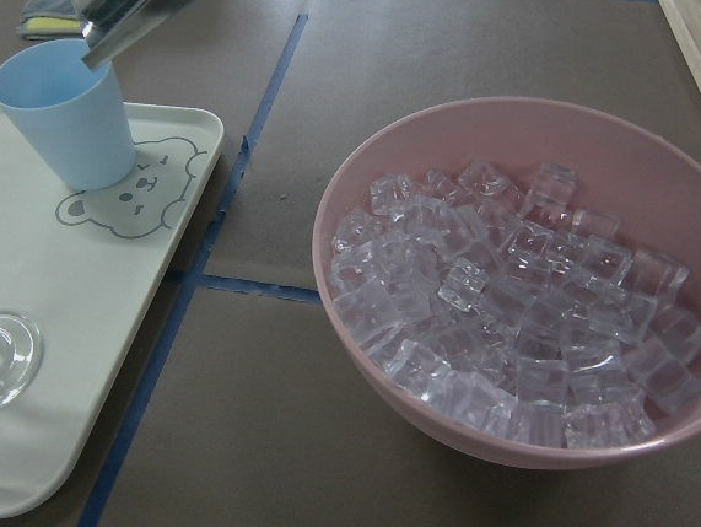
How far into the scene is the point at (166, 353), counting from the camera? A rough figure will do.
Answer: Somewhere near 13 inches.
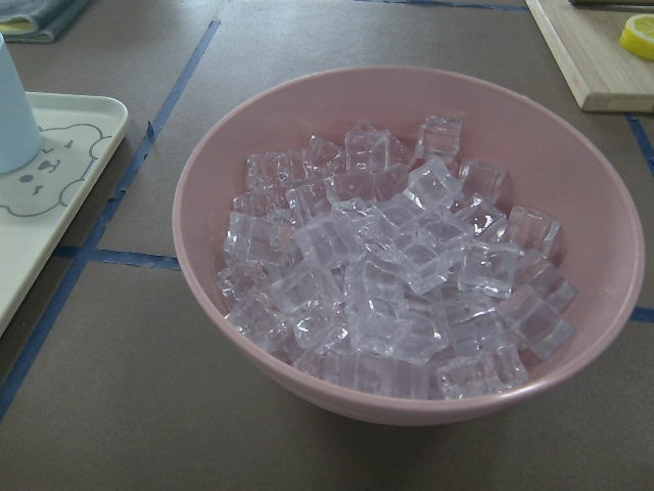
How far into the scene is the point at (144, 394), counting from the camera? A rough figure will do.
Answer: Somewhere near 10 inches.
